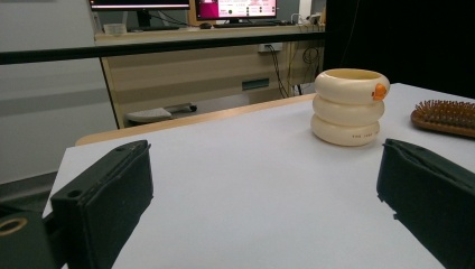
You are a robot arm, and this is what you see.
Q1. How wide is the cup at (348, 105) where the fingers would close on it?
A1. 9.8 cm.

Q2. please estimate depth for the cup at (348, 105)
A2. 33.5 cm.

